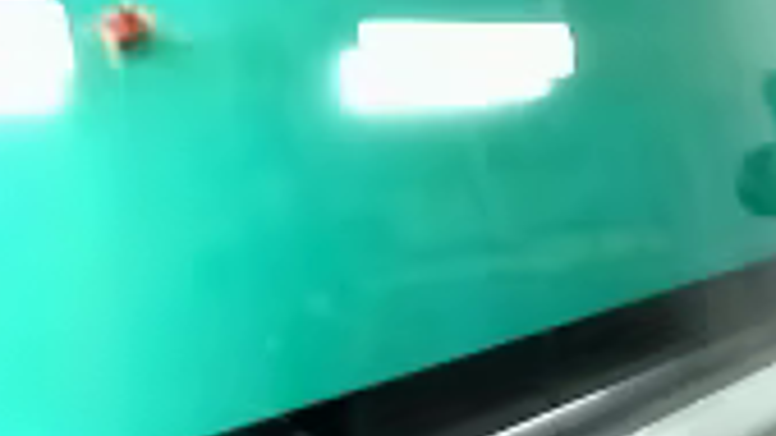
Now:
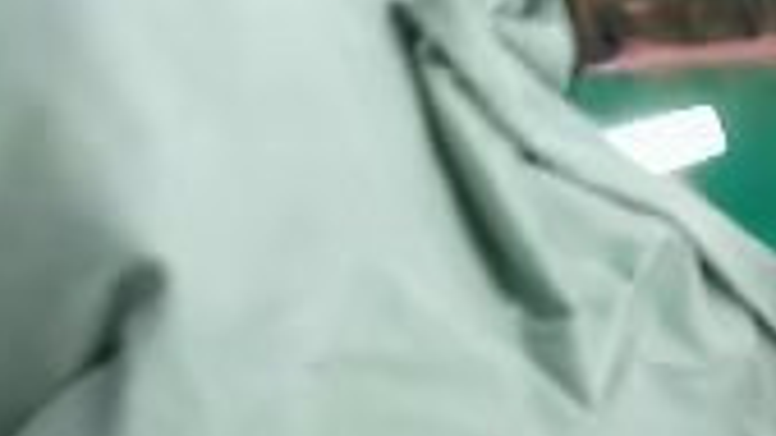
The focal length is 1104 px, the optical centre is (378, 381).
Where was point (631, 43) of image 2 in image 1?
out of view
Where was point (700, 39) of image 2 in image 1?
out of view
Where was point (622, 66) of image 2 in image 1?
out of view
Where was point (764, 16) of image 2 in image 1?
out of view
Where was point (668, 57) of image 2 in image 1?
out of view
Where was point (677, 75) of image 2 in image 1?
out of view
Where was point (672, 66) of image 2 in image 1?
out of view
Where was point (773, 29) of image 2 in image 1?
out of view
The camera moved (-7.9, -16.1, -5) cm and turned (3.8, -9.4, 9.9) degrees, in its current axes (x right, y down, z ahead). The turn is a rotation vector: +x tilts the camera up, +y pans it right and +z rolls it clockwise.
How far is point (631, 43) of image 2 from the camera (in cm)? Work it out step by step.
Match in image 1: out of view, so can't triangulate
Estimated depth ≈ 61.8 cm
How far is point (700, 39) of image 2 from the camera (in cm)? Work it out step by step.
Match in image 1: out of view, so can't triangulate
Estimated depth ≈ 65.7 cm
